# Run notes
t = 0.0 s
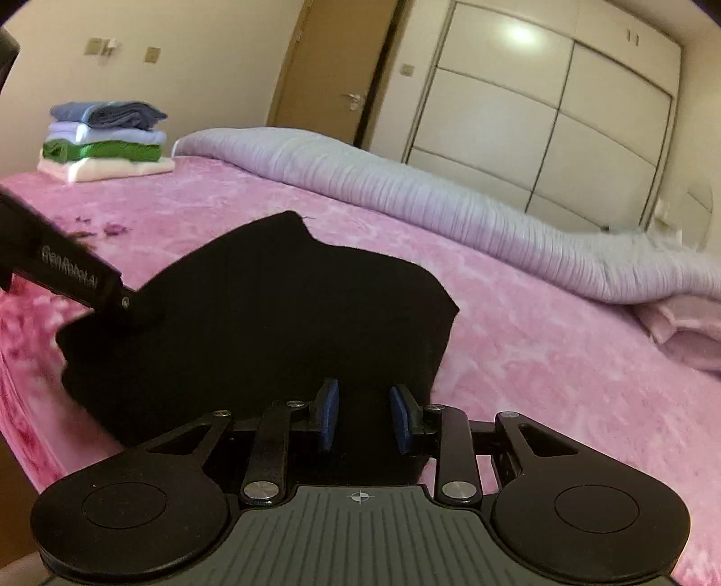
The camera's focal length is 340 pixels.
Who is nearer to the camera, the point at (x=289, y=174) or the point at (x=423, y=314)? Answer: point at (x=423, y=314)
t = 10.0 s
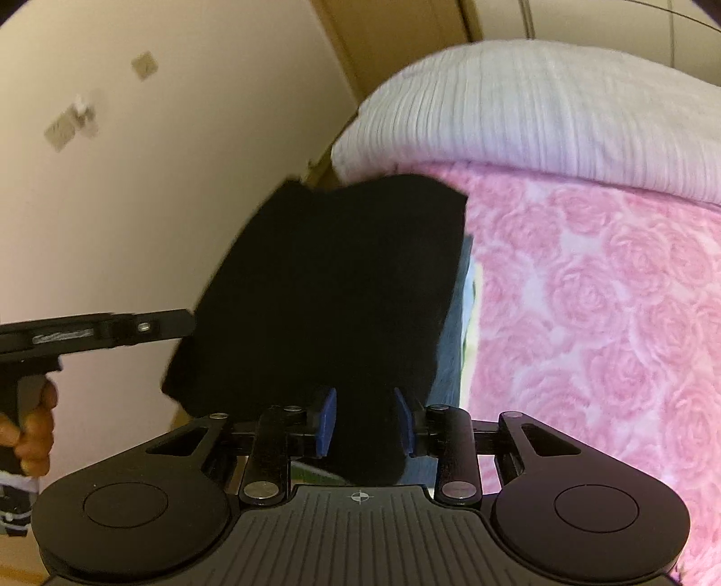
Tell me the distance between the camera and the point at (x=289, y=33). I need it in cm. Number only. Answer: 122.2
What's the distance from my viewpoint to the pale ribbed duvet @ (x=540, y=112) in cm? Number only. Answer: 46.4
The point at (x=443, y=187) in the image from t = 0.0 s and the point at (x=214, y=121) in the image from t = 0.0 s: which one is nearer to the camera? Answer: point at (x=443, y=187) in the image from t = 0.0 s
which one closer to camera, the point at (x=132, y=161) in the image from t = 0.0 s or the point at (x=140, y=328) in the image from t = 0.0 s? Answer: point at (x=140, y=328) in the image from t = 0.0 s
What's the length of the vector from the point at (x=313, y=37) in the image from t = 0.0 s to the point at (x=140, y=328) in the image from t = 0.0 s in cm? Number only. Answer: 264.4
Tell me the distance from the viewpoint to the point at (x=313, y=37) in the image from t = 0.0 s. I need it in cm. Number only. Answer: 184.5
